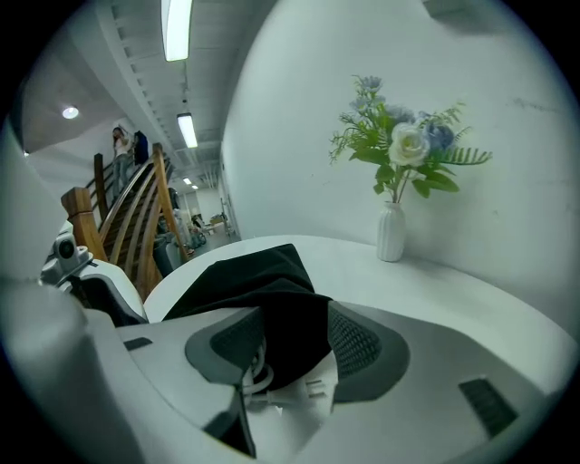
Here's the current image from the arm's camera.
Say the depth of the surface at (391,187). Answer: 22.4 cm
How much further away from here is the surface at (172,193) than the surface at (327,221)? Answer: 226.5 cm
What's the as-the-crow-flies distance from the surface at (391,187) to the surface at (352,238)? Answer: 22.1 cm
